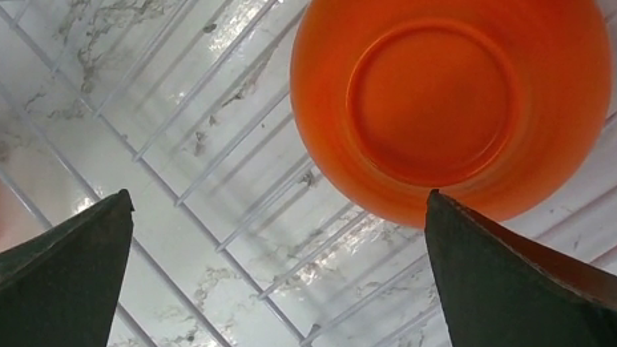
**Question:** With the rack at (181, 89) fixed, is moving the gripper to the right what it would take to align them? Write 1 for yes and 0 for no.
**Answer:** 0

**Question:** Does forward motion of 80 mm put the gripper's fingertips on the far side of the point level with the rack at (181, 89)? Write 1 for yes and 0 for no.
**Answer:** 0

